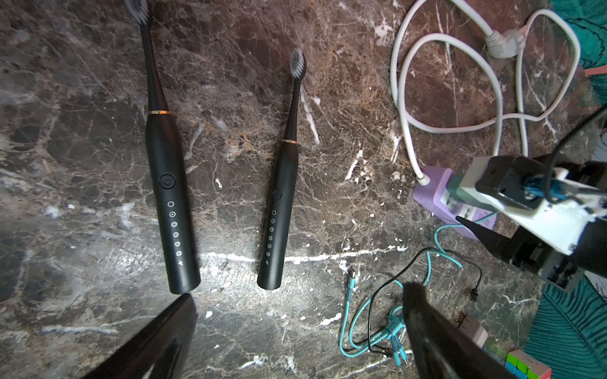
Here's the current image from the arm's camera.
(1) Is the purple power strip or the white plug at (x=504, y=45) nearer my end effector?
Solution: the purple power strip
